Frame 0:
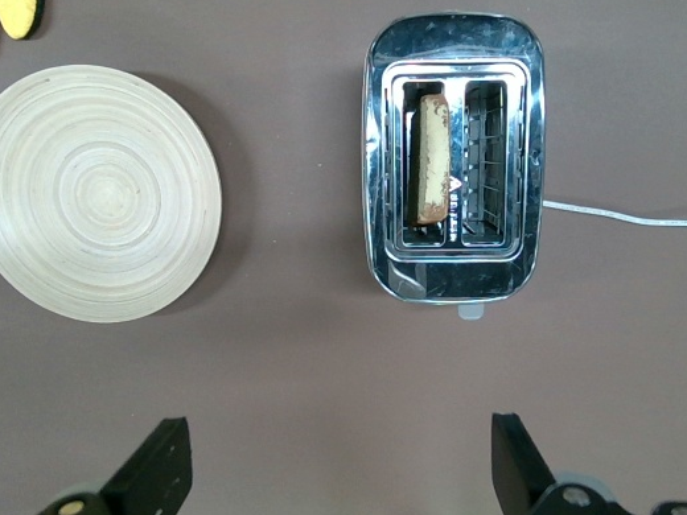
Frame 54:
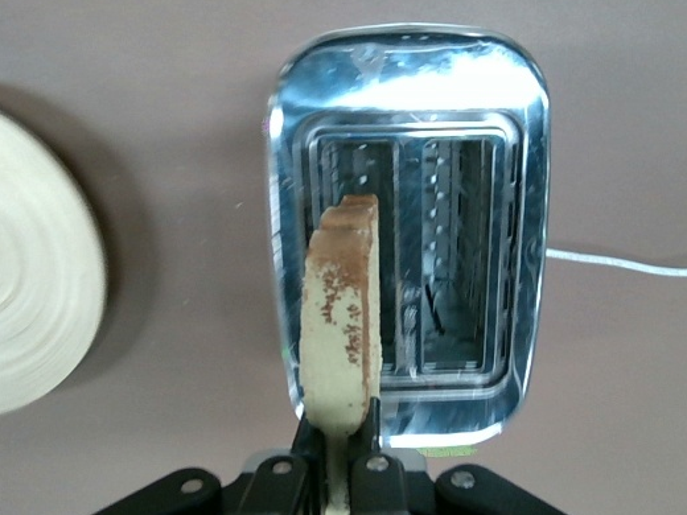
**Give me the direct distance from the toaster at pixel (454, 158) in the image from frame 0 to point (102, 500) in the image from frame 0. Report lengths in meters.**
0.371

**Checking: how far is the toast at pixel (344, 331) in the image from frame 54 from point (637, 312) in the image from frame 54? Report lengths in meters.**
0.451

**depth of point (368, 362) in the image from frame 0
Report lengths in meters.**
0.664

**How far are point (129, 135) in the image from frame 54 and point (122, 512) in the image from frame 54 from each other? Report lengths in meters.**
0.403

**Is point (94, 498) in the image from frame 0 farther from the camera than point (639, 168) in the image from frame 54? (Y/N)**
N

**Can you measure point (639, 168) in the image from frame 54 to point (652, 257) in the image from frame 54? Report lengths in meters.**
0.089

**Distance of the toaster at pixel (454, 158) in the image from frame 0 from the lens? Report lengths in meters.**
0.426

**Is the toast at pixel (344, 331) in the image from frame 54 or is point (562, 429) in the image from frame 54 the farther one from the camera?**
point (562, 429) in the image from frame 54

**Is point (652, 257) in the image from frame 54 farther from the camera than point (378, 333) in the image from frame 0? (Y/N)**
N

